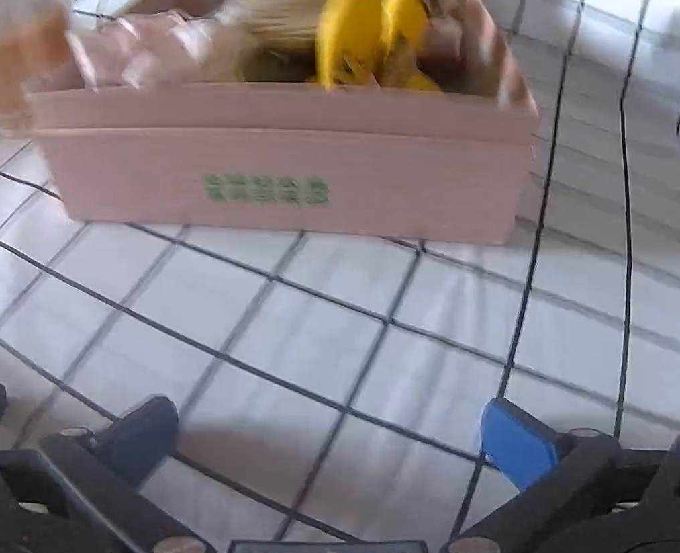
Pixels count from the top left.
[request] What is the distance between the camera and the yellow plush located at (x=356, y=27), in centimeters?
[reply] 15.4 cm or so.
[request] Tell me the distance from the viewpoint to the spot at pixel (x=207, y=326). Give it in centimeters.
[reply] I'd estimate 17.5 cm.
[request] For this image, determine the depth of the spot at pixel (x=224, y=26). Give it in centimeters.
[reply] About 17.9 cm from the camera.
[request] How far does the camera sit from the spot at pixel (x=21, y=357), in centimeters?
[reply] 16.1 cm or so.
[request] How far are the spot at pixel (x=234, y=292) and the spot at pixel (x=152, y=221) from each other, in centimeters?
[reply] Roughly 5.5 cm.
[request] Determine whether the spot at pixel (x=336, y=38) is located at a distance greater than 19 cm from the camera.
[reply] Nope
